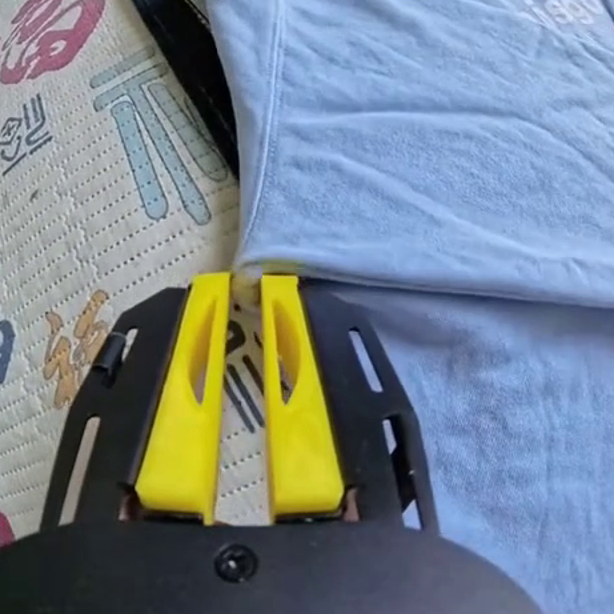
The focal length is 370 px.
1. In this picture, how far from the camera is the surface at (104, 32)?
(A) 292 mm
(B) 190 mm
A
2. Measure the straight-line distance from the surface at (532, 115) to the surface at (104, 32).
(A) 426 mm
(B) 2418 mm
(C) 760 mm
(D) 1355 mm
A
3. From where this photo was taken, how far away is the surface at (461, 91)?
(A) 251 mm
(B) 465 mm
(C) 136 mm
A
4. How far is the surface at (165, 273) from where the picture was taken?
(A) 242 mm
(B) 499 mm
A
